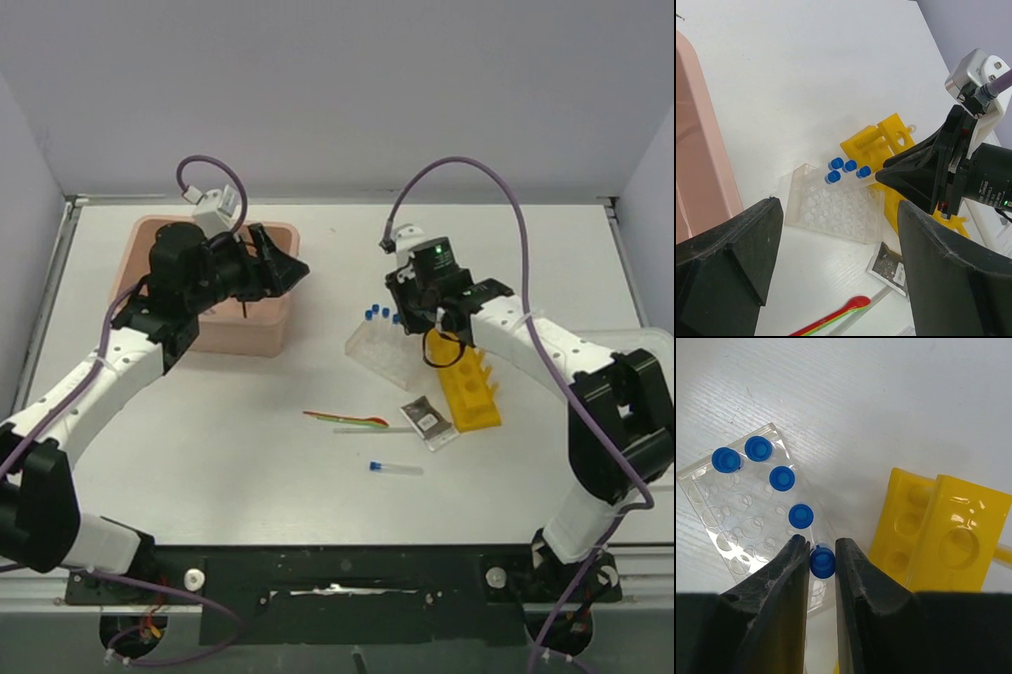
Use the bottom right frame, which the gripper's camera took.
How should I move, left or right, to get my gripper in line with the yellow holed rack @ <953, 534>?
right
